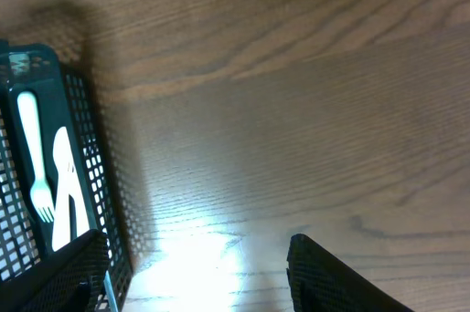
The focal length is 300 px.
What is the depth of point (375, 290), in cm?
6.0
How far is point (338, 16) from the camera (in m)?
0.31
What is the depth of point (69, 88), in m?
0.28
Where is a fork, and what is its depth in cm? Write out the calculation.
Location: (40, 194)
Opposite edges: (24, 91), (45, 222)
Apparent size = √((45 - 24)² + (222 - 91)²) = 133 px
Actual size ≈ 15.7 cm
Distance from the camera = focal length × actual size / apparent size = 300 × 15.7 / 133 = 35.4 cm
